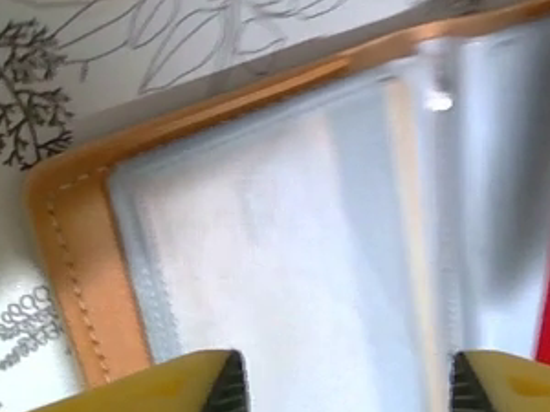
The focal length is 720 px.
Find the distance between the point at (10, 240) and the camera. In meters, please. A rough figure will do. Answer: around 0.11 m
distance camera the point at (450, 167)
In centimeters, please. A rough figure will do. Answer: around 14 cm
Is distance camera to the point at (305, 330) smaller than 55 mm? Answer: no
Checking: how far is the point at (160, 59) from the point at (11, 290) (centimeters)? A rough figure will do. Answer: around 4 cm
